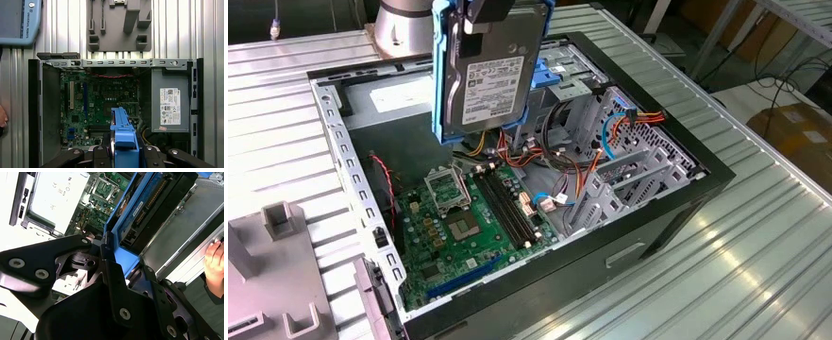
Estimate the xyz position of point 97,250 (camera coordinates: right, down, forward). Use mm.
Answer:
(-12, -4, 118)

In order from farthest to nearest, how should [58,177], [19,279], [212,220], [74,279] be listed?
[74,279] > [212,220] > [58,177] > [19,279]

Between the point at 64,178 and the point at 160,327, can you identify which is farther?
the point at 64,178

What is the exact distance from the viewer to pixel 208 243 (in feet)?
1.59

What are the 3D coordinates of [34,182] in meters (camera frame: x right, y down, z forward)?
(-0.134, -0.126, 0.237)

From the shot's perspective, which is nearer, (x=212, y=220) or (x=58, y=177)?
(x=58, y=177)

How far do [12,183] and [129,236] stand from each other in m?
0.23

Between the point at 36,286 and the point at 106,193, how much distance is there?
36.4 centimetres

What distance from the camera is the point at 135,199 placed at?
5.37 inches

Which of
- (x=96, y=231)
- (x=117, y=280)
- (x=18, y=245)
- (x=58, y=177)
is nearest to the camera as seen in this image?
(x=117, y=280)

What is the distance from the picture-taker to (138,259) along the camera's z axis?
137 millimetres

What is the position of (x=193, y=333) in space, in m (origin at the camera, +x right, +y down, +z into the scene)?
(0.051, 0.049, 0.086)

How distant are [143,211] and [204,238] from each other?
9.09 inches

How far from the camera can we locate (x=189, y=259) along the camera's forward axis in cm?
52.3

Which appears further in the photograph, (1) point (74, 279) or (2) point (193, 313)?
(1) point (74, 279)

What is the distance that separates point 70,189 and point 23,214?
10.4 centimetres

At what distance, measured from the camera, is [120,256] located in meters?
0.13

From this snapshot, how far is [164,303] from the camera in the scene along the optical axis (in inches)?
3.50

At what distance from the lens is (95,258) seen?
0.11 m

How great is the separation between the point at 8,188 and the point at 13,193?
0.01m

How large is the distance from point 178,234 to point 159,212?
26.1 cm

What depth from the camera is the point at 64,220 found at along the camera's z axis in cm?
27.9

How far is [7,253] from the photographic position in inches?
2.65
